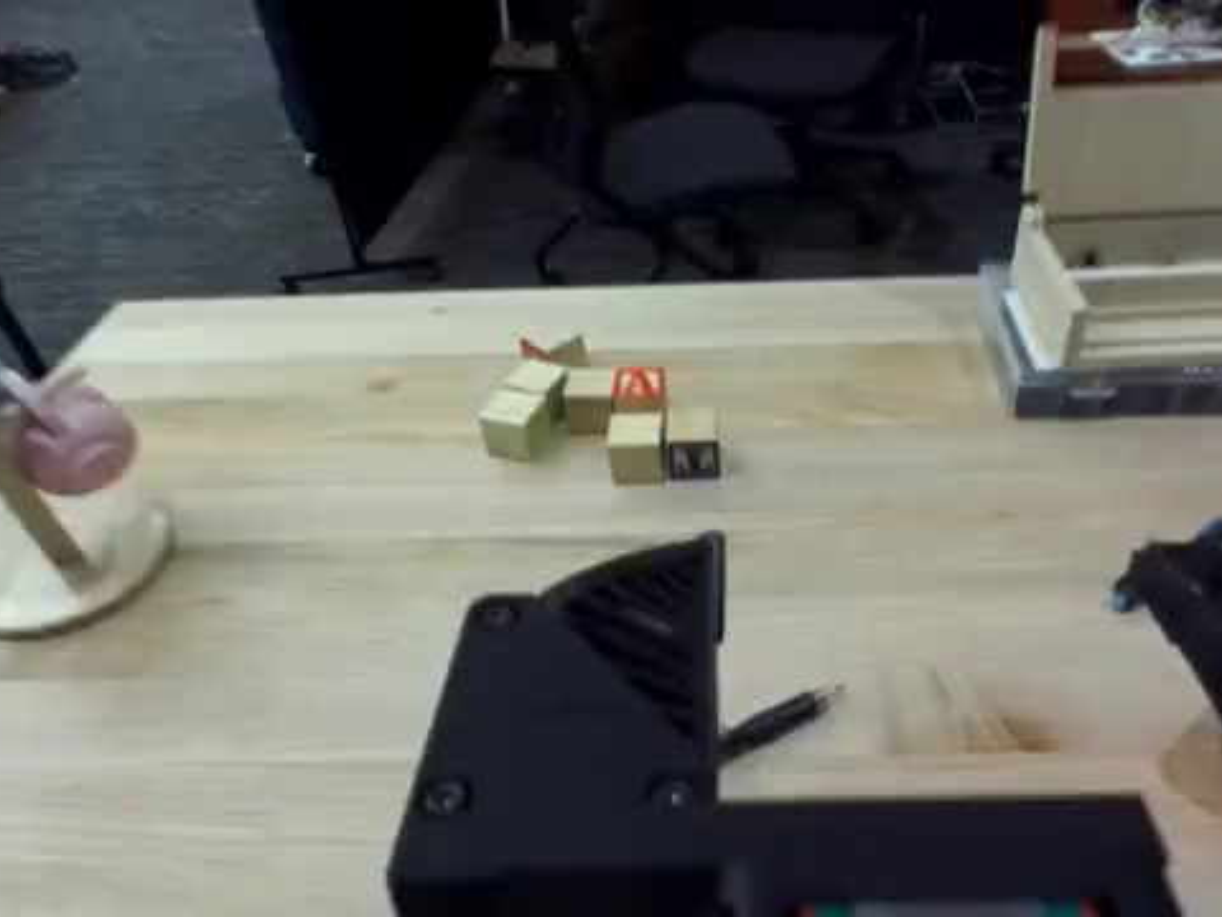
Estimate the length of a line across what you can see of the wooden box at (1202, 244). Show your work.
Physical span ≈ 17.2 cm
Edges: (1197, 80), (1206, 362)
Span in pixels = √((1206 - 1197)² + (362 - 80)²) = 282 px
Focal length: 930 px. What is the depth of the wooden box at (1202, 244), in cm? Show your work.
Depth = focal length · physical span / span in pixels = 930 · 17.2 / 282 = 56.7 cm
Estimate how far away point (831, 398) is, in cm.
56.2
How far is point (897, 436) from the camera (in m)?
0.535
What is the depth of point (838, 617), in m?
0.447
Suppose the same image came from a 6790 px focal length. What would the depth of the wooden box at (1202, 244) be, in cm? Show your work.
Depth = focal length · physical span / span in pixels = 6790 · 17.2 / 282 = 414.1 cm
